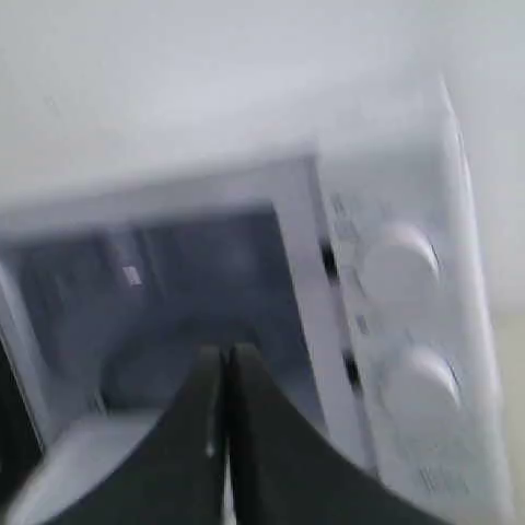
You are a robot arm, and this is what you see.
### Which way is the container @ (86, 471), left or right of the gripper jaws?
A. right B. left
B

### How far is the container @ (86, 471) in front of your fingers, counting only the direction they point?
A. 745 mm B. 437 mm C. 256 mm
C

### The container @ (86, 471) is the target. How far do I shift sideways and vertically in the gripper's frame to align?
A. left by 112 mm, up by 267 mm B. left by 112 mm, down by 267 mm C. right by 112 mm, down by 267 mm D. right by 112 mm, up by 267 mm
B

